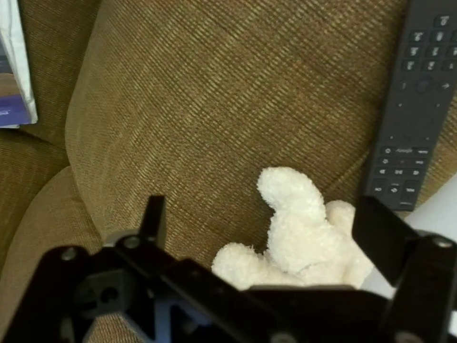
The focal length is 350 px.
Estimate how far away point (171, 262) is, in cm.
10.0
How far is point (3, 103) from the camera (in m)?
0.597
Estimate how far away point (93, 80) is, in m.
0.450
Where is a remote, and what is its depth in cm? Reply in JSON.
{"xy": [441, 24], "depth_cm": 23.6}
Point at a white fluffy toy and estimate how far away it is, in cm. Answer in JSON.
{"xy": [314, 256], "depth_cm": 27.8}
